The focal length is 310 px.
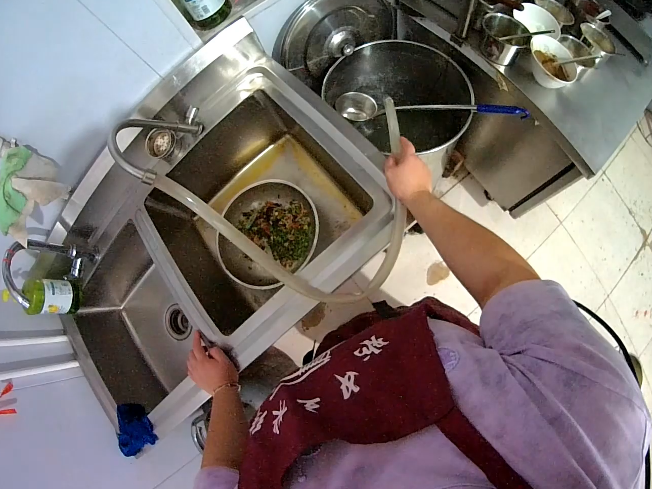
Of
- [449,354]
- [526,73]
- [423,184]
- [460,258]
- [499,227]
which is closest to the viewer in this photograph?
[449,354]

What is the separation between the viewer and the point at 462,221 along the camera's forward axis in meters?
0.410

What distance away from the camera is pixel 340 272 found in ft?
1.840

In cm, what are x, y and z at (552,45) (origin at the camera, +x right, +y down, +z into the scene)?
(60.3, -57.3, 55.7)

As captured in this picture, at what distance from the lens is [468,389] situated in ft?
0.643

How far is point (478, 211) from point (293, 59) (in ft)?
3.656

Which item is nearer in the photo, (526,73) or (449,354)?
(449,354)

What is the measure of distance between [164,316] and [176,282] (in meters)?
0.376

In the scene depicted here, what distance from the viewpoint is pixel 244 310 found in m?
0.845

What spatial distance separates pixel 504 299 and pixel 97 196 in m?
0.951

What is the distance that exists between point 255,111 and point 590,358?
0.800m

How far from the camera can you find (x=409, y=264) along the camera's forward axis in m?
1.326

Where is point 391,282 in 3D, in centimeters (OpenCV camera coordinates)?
(29.3, 17.1, 136.6)

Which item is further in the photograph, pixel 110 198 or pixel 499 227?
pixel 499 227

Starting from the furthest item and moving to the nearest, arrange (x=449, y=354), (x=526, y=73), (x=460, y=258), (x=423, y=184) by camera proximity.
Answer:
(x=526, y=73) > (x=423, y=184) > (x=460, y=258) > (x=449, y=354)

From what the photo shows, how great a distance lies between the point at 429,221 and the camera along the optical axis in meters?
0.458

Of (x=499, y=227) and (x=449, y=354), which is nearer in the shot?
(x=449, y=354)

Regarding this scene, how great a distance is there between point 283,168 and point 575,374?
84.0 cm

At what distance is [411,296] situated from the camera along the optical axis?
138.4 cm

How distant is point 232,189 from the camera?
0.871 meters

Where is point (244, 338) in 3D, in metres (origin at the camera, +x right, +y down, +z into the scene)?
(-0.161, 0.181, 0.577)

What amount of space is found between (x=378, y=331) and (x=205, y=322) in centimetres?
42.7

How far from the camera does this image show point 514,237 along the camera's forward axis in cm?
133.0
